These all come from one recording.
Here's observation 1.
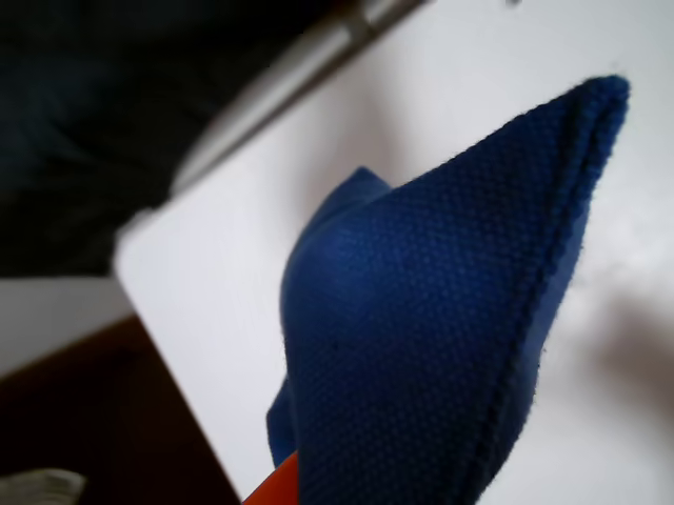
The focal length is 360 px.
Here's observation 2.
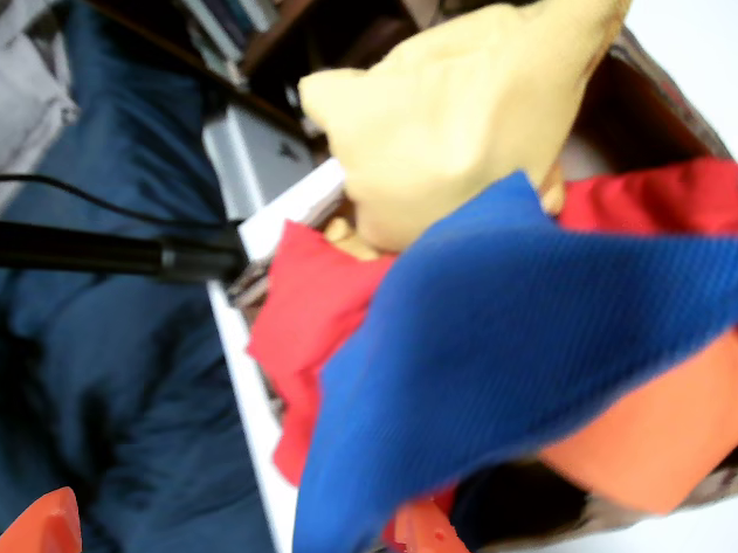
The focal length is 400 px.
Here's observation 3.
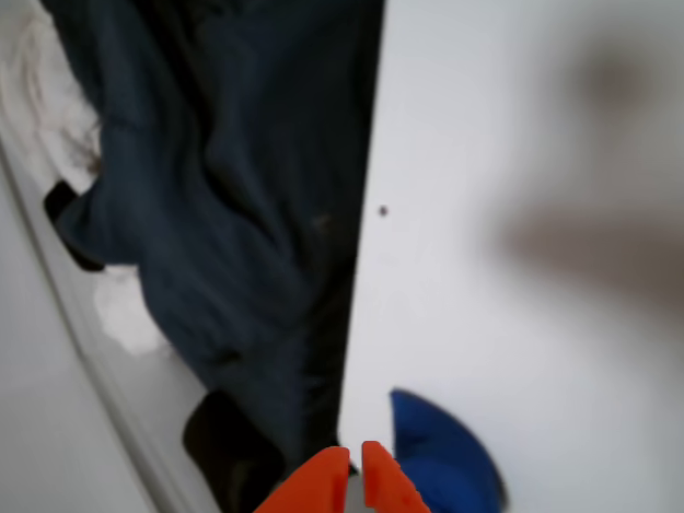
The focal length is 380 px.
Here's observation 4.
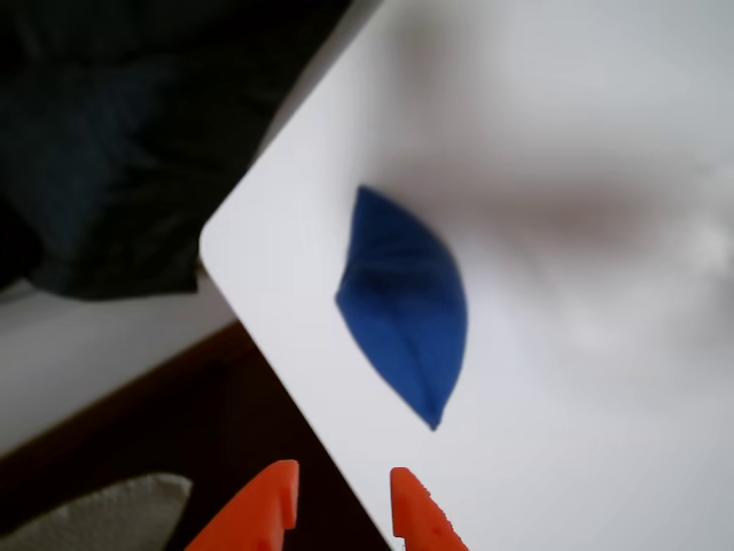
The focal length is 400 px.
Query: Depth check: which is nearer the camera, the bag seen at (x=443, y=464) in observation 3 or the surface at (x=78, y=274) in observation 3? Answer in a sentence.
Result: The bag seen at (x=443, y=464) in observation 3 is closer.
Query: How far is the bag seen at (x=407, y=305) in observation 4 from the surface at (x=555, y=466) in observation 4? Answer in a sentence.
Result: The distance is about 168 millimeters.
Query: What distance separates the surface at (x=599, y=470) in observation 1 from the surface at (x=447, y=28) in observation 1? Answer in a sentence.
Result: It comes to 305 millimeters.
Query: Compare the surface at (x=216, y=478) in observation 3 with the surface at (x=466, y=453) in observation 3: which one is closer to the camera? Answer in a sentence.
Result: The surface at (x=466, y=453) in observation 3 is nearer the lens.
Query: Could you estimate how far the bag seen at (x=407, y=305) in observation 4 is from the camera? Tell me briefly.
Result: 233 millimeters, roughly.
